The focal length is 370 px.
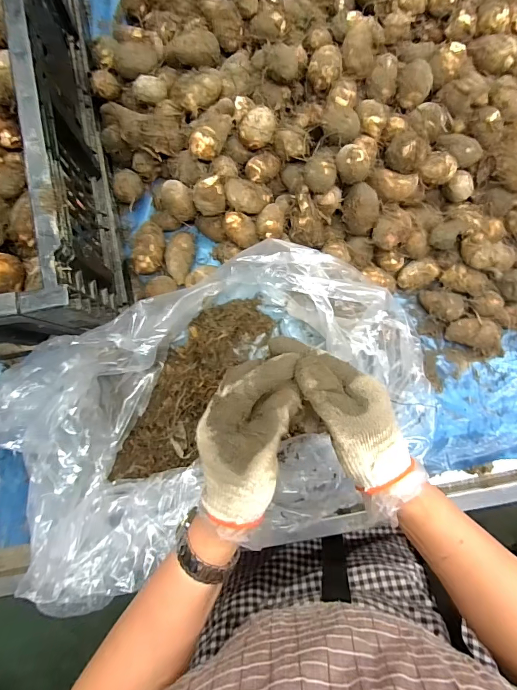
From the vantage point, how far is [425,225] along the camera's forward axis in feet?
1.433

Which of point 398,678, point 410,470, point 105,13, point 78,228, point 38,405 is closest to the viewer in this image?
point 398,678

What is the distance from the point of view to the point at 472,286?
44.1 cm

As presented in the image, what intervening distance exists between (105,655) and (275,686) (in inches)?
5.92

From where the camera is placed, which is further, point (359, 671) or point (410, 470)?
point (410, 470)

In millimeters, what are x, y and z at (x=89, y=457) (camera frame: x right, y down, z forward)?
(-185, 121, 429)

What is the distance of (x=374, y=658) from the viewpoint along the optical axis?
0.268m

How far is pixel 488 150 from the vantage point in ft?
1.327

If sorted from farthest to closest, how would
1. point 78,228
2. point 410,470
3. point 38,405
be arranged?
1. point 38,405
2. point 78,228
3. point 410,470

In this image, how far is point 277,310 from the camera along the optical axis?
1.561 feet

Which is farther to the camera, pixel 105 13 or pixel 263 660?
pixel 105 13

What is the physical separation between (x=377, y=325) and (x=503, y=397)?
0.200 meters

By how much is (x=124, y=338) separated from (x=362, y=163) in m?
0.308

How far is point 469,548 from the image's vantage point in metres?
0.303

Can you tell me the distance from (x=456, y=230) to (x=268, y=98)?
26.8 cm

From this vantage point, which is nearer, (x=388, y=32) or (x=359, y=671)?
(x=359, y=671)

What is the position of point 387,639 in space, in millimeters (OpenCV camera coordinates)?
(94, 211, 286)

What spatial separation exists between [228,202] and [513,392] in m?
0.424

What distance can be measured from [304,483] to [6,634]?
5.165ft

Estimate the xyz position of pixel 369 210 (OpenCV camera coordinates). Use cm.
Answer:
(12.8, -15.7, 41.5)

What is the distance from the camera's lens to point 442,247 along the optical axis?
42.3 cm

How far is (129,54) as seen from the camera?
431 mm

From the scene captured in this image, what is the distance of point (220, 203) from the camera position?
43.0cm
